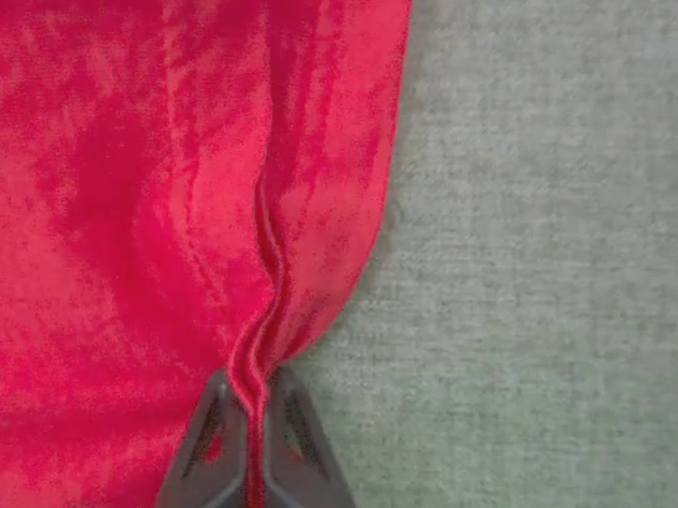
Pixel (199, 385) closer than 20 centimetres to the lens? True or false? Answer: true
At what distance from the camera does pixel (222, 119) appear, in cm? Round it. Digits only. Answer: 10
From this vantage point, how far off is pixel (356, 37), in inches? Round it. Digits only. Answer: 4
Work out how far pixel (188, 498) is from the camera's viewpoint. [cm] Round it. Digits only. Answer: 7
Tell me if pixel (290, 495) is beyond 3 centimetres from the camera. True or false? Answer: true
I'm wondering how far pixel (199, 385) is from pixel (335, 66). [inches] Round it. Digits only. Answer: 2
